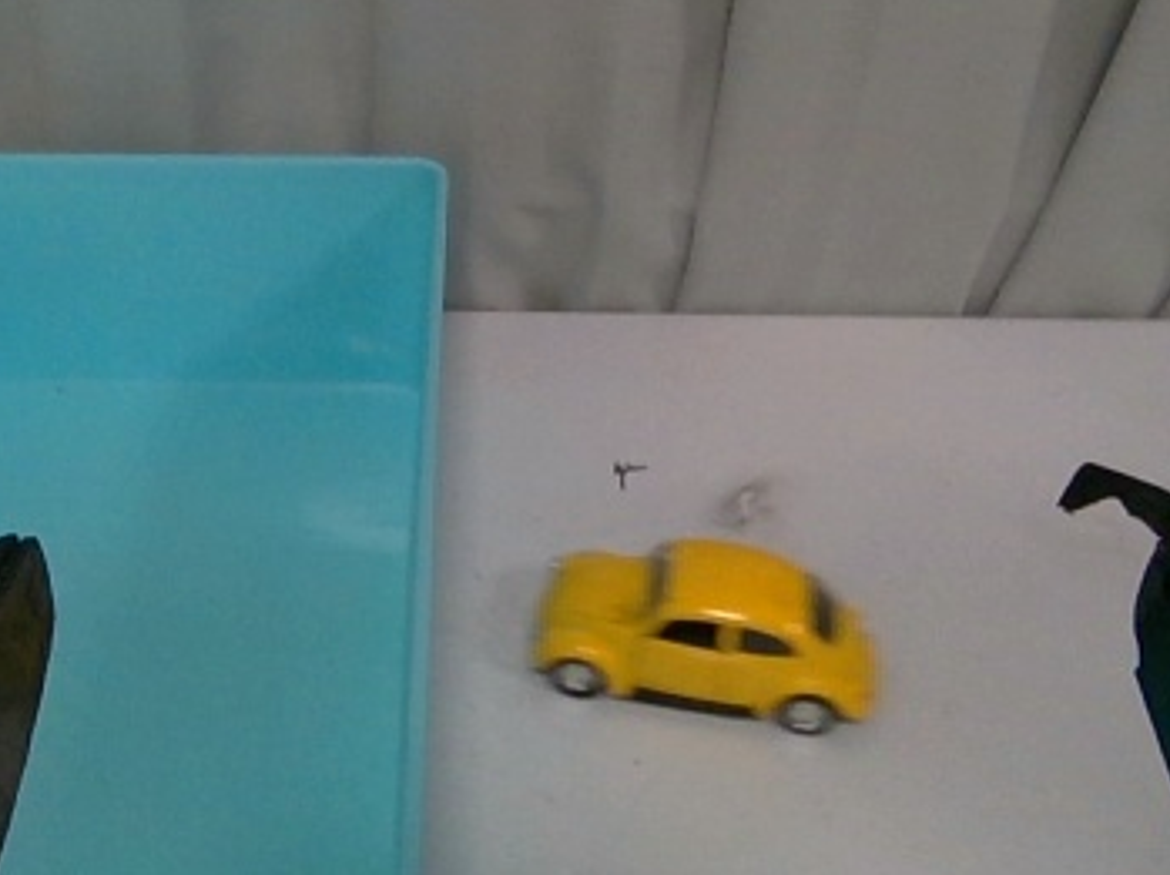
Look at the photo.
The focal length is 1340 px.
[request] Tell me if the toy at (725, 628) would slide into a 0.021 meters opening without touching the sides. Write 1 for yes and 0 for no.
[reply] 0
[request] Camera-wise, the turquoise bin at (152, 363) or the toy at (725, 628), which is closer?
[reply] Pretty sure it's the toy.
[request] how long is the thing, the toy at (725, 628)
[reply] My estimate is 0.101 meters.
